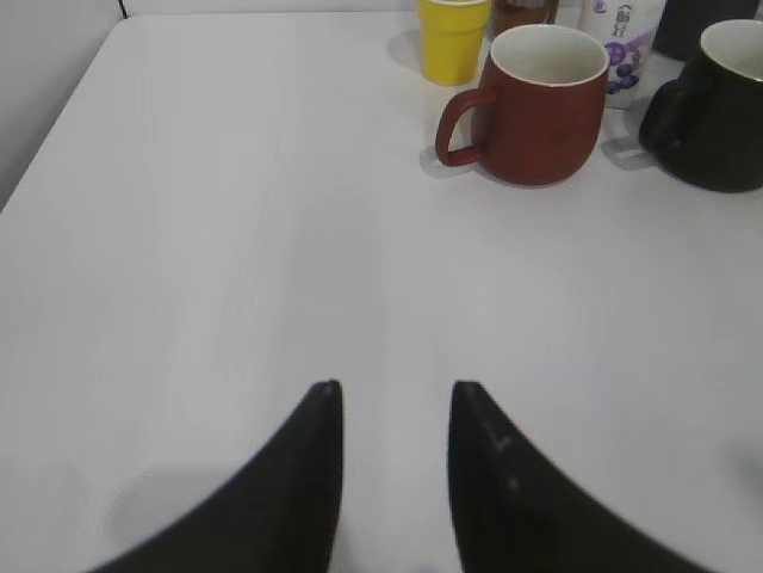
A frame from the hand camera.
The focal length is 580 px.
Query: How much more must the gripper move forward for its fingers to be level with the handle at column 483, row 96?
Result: About 0.297 meters.
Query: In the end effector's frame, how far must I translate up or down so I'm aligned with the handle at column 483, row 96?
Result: Up: 0.042 meters.
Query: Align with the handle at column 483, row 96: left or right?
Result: Right.
